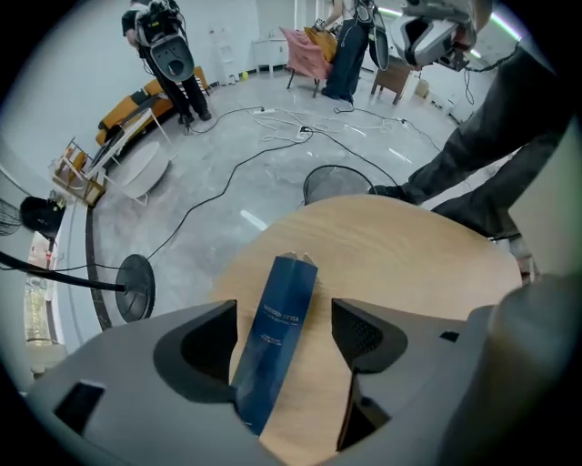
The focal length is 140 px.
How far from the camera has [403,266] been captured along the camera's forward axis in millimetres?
122

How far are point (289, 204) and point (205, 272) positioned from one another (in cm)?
51.5

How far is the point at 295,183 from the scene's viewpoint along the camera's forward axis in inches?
28.51

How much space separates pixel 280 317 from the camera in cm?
8.3

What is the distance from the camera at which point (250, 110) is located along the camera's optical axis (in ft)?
3.569

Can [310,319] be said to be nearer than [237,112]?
Yes

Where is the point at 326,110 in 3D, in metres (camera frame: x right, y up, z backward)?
(0.379, 1.238, -1.085)

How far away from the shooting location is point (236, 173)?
2.485 feet

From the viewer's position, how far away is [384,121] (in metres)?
1.090

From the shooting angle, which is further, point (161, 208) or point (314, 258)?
point (161, 208)

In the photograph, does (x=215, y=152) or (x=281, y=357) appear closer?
(x=281, y=357)

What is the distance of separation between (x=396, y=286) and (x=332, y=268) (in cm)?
7.4

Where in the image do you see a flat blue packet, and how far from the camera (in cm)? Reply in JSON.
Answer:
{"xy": [275, 342], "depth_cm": 7.9}

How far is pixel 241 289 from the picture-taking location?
0.374 feet

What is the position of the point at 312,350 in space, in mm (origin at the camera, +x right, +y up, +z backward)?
(20, -101, -97)

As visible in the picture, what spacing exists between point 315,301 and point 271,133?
1.154 meters

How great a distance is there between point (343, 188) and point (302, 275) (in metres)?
0.739

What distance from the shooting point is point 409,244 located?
130 mm
